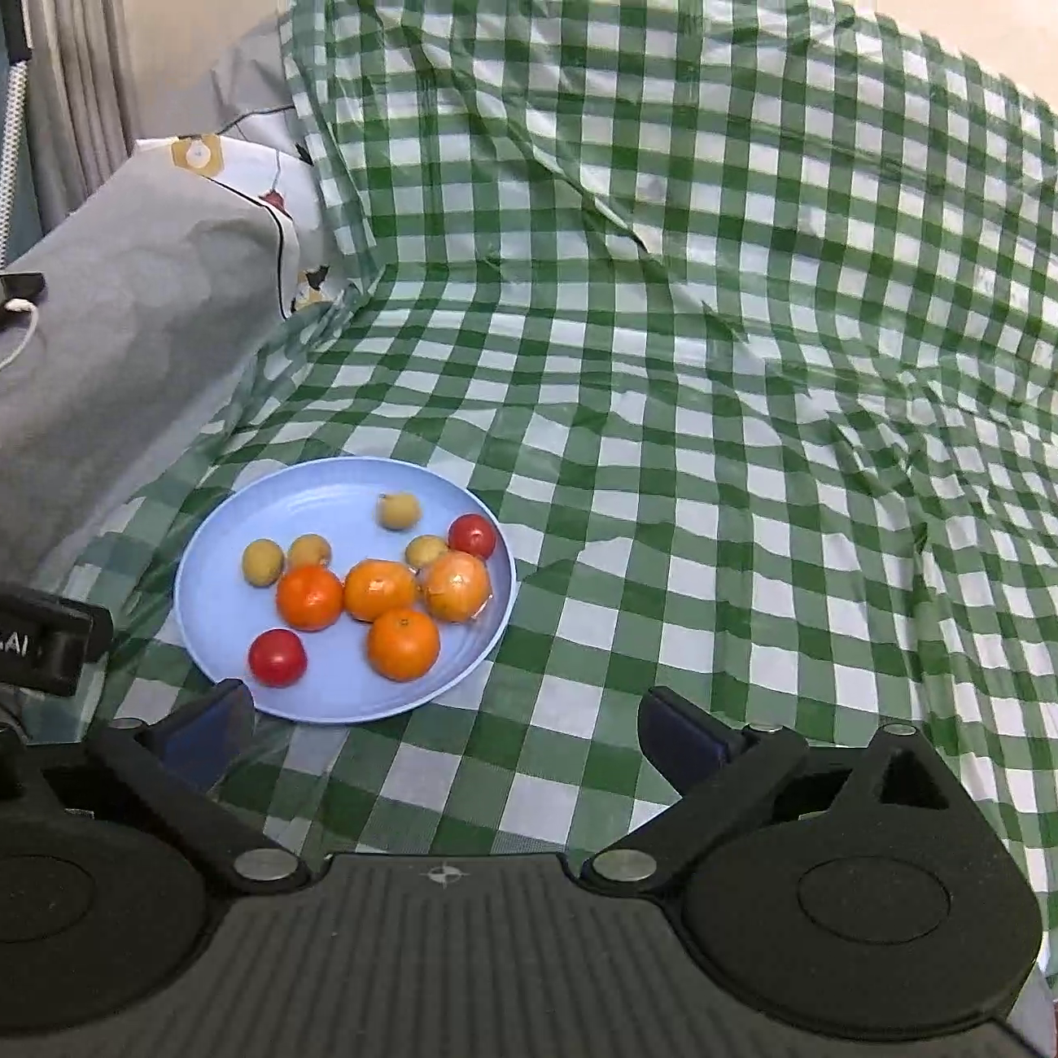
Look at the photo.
[request] what depth is the yellow fruit at pixel <264, 560> at
[reply] 35.1 cm
[request] How wide must the gripper open to fit around the light blue plate?
[reply] 19.6 cm
[request] how far apart the yellow fruit at pixel <264, 560> and the red tomato at pixel <277, 659>
[reply] 7.2 cm
[request] Say which is nearer to the lens: the light blue plate or the red tomato at pixel <277, 659>.
[reply] the red tomato
